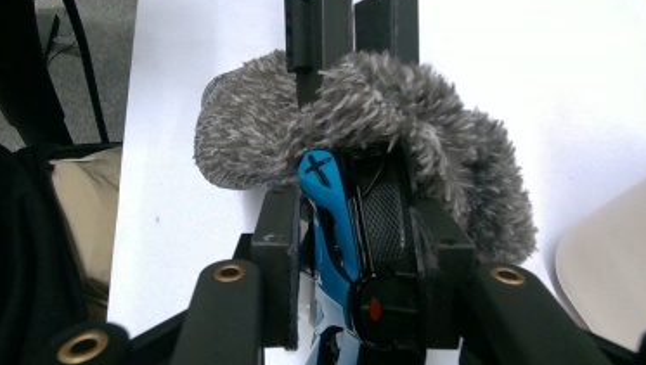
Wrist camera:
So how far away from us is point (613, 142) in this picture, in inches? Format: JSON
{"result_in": 11.1}

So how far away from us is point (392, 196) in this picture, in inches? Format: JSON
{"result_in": 3.3}

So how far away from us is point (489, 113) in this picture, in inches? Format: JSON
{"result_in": 11.2}

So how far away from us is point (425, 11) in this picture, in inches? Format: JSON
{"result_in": 13.2}

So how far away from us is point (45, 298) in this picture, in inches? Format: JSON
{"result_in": 10.2}

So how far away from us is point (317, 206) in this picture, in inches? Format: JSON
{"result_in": 3.4}

